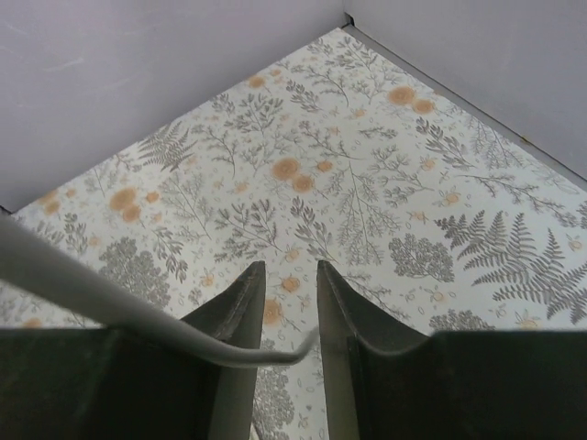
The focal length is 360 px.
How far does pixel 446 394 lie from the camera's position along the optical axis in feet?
0.103

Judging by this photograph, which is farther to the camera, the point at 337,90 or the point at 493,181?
the point at 337,90

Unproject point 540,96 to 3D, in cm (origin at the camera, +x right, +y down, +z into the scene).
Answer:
(27.9, -14.4, 40.2)

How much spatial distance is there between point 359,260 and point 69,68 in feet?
1.717

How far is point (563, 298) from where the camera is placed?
32.8cm

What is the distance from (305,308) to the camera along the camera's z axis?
1.272 feet

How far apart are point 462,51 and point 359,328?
510 mm

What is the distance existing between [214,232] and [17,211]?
0.431 meters

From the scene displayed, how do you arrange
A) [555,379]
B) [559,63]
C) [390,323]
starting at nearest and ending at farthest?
[555,379] < [390,323] < [559,63]

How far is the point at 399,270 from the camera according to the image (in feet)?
1.257

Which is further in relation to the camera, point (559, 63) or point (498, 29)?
point (498, 29)

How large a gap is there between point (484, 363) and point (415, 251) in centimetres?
37.7

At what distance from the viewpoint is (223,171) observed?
536 millimetres

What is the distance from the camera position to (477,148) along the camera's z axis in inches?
17.36

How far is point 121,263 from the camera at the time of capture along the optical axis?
1.609 ft

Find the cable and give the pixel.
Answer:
[111, 297]

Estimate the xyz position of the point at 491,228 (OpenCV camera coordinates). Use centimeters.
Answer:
(21.0, 0.5, 38.2)

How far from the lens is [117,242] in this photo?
1.685 ft
